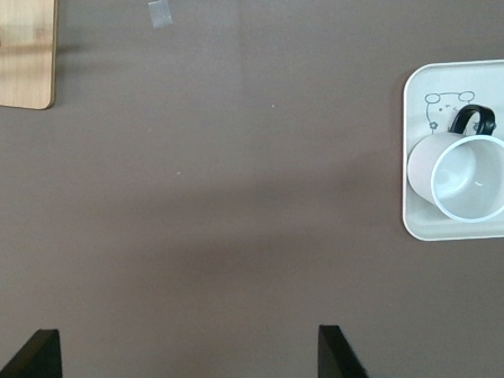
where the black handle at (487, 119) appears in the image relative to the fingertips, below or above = above
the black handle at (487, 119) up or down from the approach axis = up
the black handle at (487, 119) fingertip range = 43.2 cm
